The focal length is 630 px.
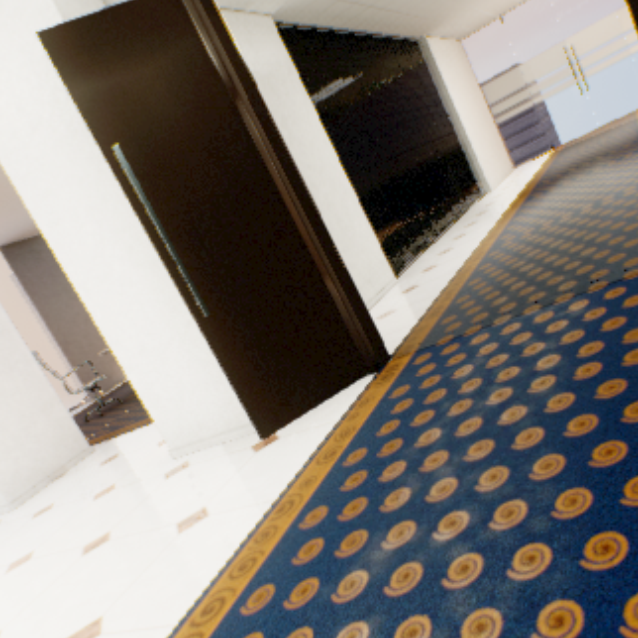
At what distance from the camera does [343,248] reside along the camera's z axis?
6249 mm

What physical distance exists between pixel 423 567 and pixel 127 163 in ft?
8.57

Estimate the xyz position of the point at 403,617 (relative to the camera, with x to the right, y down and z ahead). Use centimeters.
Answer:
(22, 76, 156)

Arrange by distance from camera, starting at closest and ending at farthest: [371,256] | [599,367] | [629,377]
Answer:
[629,377] < [599,367] < [371,256]

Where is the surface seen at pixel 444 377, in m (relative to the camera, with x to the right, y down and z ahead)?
(0.64, 0.31, 3.18)

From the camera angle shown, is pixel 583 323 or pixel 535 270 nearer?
pixel 583 323

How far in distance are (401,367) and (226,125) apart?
5.60ft

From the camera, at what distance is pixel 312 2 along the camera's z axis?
6936mm

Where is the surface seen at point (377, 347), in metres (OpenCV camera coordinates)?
(0.37, 0.20, 3.96)

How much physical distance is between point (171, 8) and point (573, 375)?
9.38 feet

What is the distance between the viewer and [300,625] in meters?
1.74

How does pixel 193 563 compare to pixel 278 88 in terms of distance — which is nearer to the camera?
pixel 193 563

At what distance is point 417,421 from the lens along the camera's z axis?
2795 millimetres

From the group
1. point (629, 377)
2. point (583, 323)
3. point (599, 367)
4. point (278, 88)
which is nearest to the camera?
point (629, 377)

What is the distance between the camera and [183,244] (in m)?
3.57

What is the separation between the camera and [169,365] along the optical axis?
4.08 meters

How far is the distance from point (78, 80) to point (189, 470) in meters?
2.27

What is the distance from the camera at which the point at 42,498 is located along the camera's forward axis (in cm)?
525

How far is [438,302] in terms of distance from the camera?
4.96 meters

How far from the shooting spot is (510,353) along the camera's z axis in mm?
3045

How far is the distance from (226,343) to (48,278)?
8912mm

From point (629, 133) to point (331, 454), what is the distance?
29.5 feet
